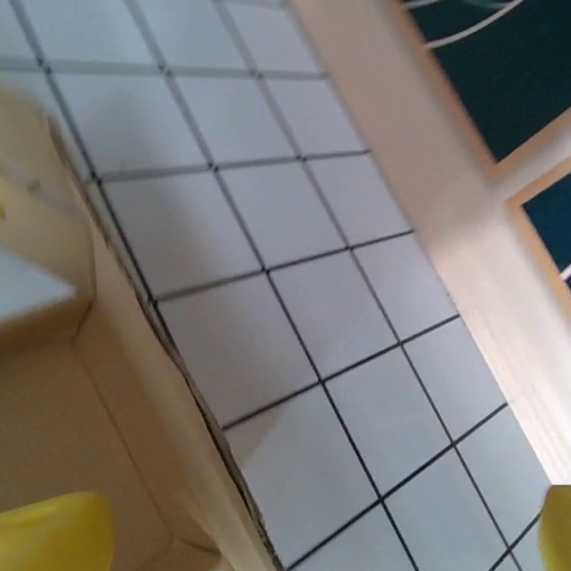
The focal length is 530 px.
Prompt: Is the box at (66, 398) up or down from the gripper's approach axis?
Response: down

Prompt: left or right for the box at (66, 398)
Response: left

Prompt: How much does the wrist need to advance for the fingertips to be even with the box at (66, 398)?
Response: approximately 7.2 in

